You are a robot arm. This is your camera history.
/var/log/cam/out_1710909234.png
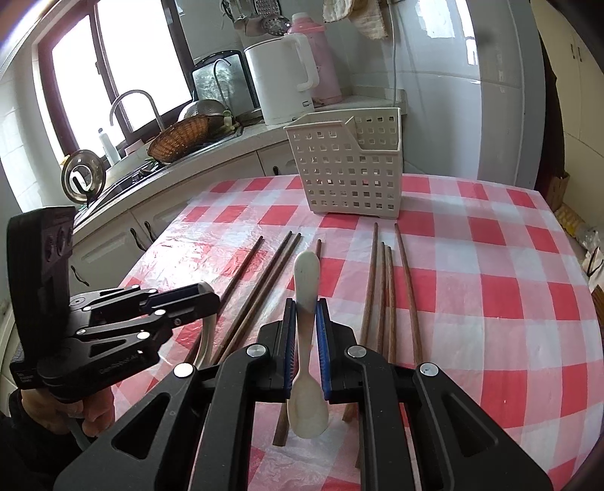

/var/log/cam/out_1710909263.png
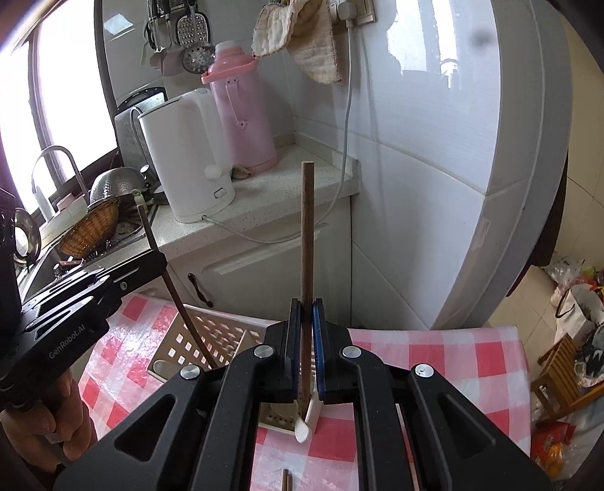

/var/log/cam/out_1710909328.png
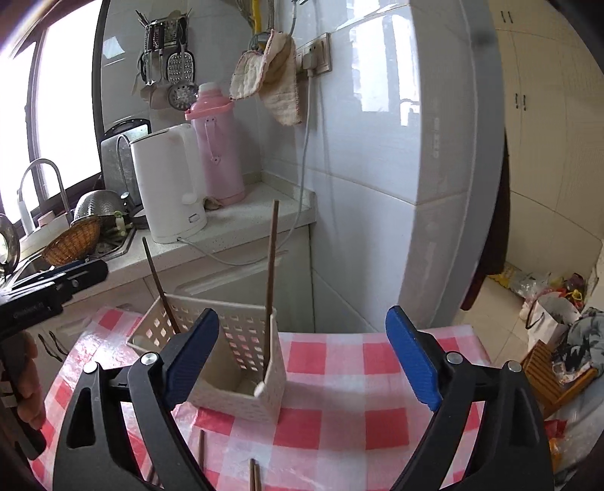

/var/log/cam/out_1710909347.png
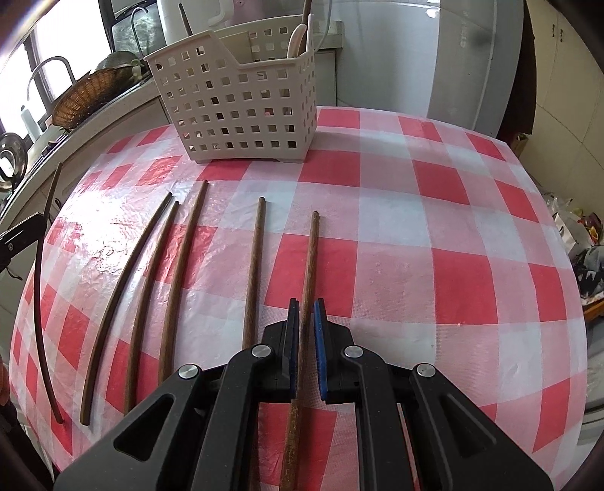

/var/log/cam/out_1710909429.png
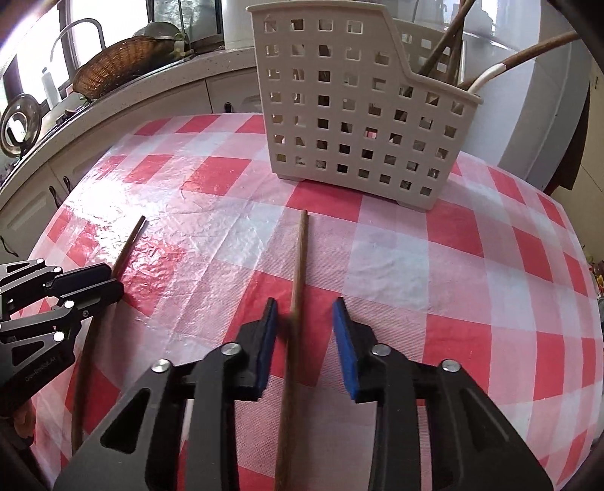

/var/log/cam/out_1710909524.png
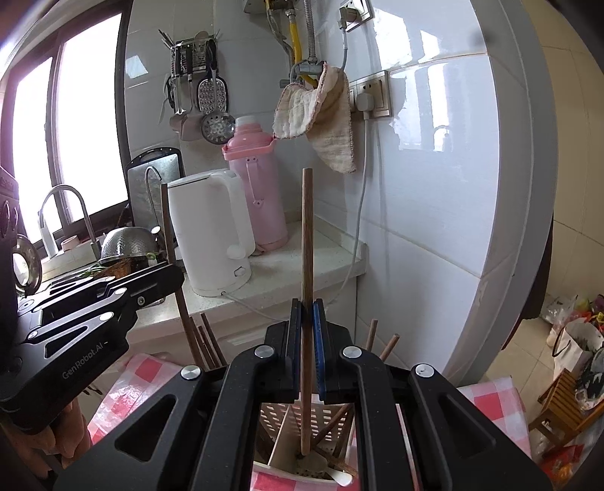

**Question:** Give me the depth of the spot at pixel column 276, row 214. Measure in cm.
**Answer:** I'd estimate 62.1 cm.

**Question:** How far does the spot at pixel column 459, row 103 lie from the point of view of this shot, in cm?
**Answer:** It's 20.6 cm away.

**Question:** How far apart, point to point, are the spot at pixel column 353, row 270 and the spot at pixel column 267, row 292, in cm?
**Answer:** It comes to 20.5 cm.

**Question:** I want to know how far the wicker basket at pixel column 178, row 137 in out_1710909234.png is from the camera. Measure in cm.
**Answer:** Around 53.8 cm.

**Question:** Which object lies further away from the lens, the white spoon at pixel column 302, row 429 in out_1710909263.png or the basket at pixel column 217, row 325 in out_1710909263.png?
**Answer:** The farther one is the basket.

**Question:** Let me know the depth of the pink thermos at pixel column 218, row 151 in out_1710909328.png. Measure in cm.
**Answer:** Roughly 55.7 cm from the viewpoint.

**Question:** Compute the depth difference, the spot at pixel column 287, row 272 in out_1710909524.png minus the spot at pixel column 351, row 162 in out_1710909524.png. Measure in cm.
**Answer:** The spot at pixel column 287, row 272 in out_1710909524.png sits 10.5 cm further back.

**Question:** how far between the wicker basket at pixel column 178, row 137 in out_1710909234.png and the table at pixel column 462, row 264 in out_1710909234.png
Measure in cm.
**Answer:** About 70.8 cm, straight-line.

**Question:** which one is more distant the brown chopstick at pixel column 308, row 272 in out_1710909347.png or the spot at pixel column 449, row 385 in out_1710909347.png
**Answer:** the brown chopstick at pixel column 308, row 272 in out_1710909347.png

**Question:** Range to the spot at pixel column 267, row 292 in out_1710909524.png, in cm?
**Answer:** Its depth is about 47.2 cm.

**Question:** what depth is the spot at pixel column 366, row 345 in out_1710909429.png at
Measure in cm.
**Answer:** It's about 8.4 cm away.

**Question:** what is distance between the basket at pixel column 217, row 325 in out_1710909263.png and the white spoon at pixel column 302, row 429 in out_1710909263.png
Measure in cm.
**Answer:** It's about 12.7 cm.

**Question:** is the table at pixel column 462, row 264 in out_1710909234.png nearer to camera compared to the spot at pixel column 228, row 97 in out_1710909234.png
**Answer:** Yes.

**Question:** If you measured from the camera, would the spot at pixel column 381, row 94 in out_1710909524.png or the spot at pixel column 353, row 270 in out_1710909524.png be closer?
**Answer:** I'd say the spot at pixel column 381, row 94 in out_1710909524.png.

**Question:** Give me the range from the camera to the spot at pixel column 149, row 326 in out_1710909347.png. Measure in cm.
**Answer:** 13.9 cm, roughly.

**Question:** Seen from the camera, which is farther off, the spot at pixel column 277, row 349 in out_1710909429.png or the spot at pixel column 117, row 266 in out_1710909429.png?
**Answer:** My answer is the spot at pixel column 117, row 266 in out_1710909429.png.

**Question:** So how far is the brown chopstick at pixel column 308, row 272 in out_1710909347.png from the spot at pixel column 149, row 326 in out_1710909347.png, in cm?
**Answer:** Roughly 12.6 cm.

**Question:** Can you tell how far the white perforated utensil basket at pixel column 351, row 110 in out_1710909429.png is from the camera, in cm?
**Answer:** Close to 12.8 cm.

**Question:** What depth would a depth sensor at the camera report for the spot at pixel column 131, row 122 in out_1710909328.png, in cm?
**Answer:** That's 65.4 cm.

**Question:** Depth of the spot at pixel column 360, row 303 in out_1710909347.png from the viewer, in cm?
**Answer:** I'd estimate 14.0 cm.

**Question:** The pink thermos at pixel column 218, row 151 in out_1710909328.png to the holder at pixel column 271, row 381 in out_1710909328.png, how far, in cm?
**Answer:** About 56.4 cm.

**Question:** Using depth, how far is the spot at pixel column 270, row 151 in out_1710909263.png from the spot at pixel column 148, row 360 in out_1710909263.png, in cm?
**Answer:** Close to 55.6 cm.

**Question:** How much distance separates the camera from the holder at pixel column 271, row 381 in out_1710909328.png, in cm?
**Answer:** It's about 20.5 cm away.

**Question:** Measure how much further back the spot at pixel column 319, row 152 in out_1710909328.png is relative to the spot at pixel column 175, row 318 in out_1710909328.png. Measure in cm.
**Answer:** Roughly 22.7 cm farther from the camera.

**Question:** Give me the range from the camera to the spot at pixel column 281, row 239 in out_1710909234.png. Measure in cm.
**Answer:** I'd estimate 34.6 cm.

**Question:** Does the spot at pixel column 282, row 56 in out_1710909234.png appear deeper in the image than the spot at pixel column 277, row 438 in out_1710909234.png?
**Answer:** Yes.

